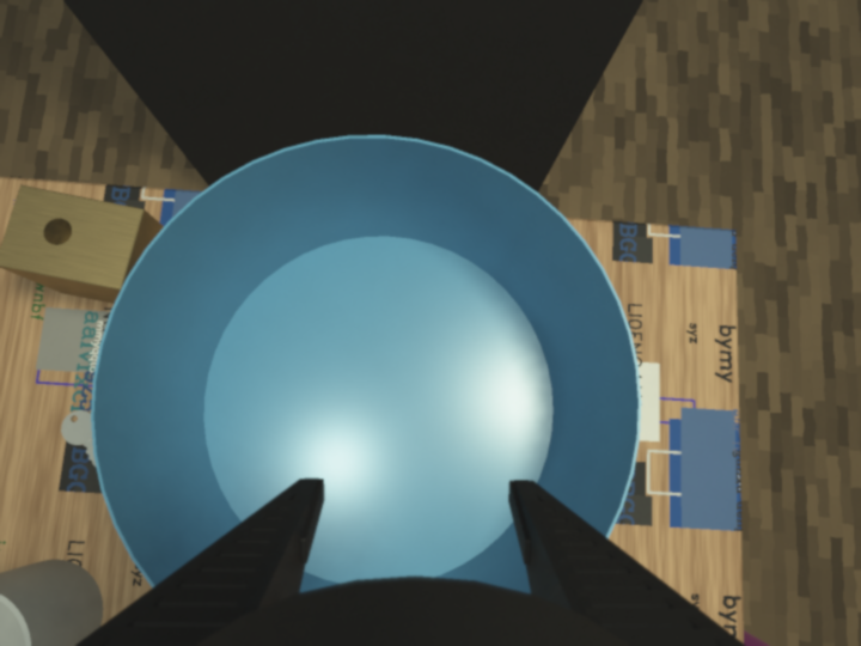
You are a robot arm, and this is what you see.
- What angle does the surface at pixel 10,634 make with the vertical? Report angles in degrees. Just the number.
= 90
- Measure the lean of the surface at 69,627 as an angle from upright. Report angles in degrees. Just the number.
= 1
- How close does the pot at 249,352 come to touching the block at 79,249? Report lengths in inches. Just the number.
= 1.0
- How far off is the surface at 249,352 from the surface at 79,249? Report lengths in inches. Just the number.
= 4.1
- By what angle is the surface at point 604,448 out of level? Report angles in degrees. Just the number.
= 87
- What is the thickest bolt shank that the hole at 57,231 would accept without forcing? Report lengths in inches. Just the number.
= 0.6
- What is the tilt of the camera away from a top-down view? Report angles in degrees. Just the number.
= 10
